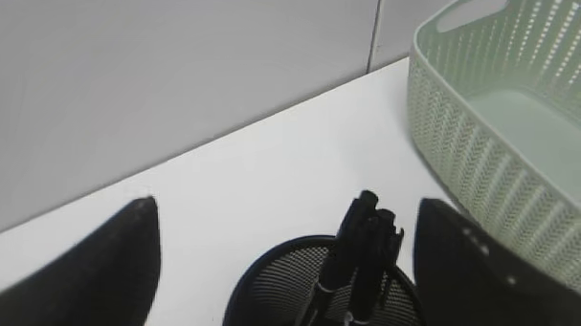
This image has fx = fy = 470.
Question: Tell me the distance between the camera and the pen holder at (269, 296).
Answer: 199 mm.

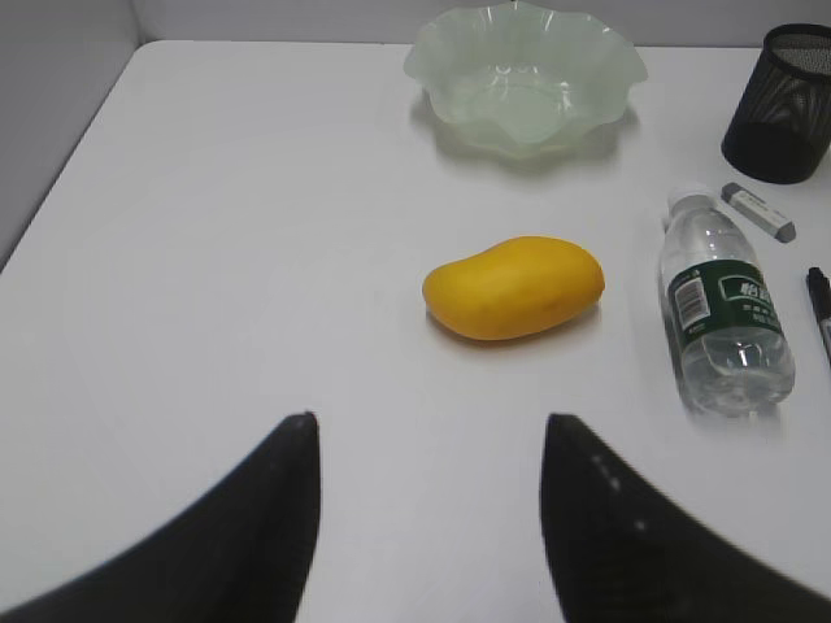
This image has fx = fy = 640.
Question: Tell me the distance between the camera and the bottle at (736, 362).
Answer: 366 mm.

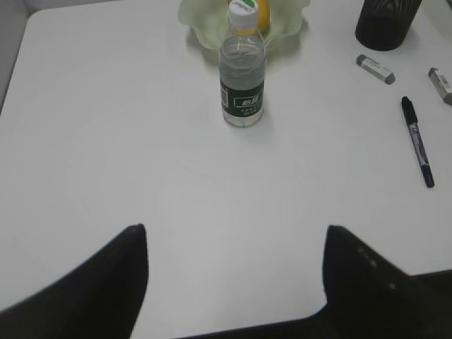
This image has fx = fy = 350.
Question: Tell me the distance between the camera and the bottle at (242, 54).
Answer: 394 mm.

